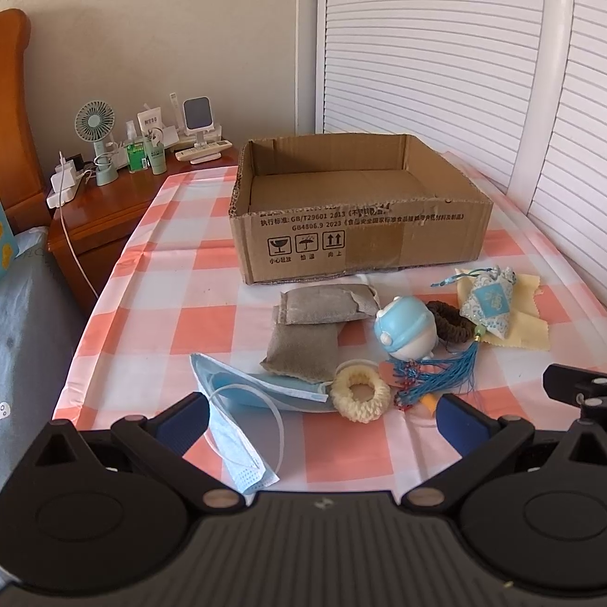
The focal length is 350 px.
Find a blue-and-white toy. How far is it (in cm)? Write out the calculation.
Pixel: (403, 325)
Opposite edges: (388, 304), (428, 356)
Apparent size = √((428 - 388)² + (356 - 304)²) = 66 px
True size ≈ 5.0 cm
Distance = focal length × true size / apparent size = 350 × 5.0 / 66 = 26.5 cm
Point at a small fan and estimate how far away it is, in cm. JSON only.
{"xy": [95, 119], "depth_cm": 58.6}
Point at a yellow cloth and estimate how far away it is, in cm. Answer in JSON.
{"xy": [528, 329], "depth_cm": 28.4}
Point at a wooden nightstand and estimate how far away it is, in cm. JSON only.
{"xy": [102, 215], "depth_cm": 56.9}
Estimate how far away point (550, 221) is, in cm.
46.4
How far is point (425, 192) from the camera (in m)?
0.456
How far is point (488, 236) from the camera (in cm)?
40.3
